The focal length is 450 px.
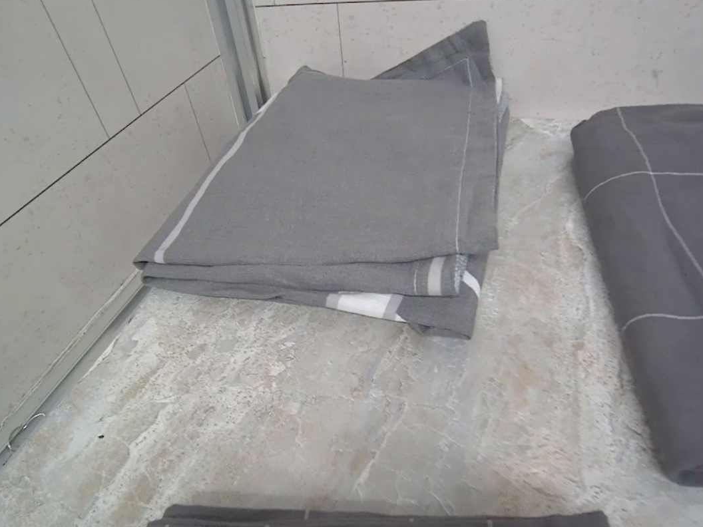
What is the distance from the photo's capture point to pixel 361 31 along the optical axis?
0.404 meters

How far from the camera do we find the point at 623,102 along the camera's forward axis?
14.35 inches

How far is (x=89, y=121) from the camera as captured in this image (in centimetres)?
30.5

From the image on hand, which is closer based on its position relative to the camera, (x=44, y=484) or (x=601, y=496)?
(x=601, y=496)

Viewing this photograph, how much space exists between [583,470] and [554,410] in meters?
0.025

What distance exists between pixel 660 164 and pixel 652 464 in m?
0.182

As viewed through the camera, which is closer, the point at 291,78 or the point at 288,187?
the point at 288,187

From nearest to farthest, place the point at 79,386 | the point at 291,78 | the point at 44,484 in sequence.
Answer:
the point at 44,484 → the point at 79,386 → the point at 291,78

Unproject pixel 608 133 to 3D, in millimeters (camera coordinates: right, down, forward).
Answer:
(166, -77, 302)

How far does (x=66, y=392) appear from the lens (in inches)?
8.82

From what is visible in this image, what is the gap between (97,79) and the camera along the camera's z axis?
1.012 ft

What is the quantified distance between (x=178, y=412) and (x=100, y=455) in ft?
0.121

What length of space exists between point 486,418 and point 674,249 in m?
0.133

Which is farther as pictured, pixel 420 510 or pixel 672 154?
pixel 672 154

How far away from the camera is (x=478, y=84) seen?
37.2 centimetres

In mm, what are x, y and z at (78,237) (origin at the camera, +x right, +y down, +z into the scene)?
(-182, -14, 299)

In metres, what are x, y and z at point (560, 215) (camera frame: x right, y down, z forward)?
(0.124, -0.025, 0.273)

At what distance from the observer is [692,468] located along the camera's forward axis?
0.150 m

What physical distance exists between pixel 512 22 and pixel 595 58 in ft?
0.224

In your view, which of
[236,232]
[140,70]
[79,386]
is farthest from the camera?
[140,70]

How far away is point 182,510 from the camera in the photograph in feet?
0.553

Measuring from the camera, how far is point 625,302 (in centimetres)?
20.9

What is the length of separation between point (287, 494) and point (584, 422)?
124 mm
